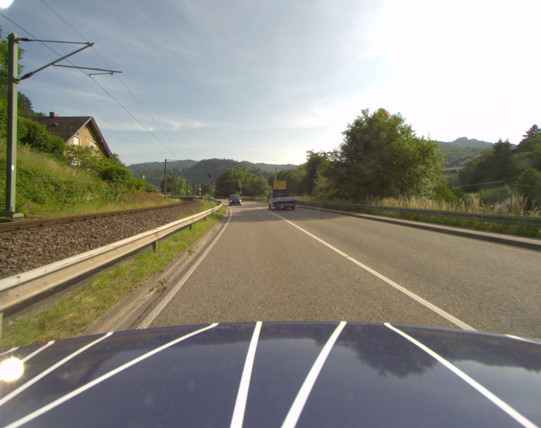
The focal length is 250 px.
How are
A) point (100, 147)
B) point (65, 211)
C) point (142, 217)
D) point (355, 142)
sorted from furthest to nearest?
1. point (100, 147)
2. point (355, 142)
3. point (65, 211)
4. point (142, 217)

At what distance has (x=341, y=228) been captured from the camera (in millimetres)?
12173

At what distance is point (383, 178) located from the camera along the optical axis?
20.0 metres

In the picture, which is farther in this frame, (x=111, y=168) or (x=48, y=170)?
(x=111, y=168)

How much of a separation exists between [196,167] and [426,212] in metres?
38.8

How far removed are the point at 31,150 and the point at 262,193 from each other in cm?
5438

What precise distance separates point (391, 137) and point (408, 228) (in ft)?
41.8

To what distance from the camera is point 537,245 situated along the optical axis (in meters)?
7.19

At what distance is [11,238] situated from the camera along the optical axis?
566cm

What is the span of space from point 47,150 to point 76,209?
1002cm

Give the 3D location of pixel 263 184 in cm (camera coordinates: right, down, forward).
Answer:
(-226, -864, 7202)

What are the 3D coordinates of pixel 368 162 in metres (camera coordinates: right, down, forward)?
(8.23, -4.39, 21.05)

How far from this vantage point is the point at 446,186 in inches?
1213

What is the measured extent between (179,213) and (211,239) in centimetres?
787

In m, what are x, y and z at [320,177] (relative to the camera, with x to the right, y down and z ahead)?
(7.30, -5.38, 36.90)

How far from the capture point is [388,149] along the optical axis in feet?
68.3

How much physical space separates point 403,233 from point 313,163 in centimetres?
3161

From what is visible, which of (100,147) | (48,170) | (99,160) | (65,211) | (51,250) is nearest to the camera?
(51,250)

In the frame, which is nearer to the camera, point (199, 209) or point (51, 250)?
point (51, 250)

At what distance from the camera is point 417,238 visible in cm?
900

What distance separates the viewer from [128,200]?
88.7 ft

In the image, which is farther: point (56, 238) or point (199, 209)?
point (199, 209)

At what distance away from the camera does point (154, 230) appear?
1026 centimetres
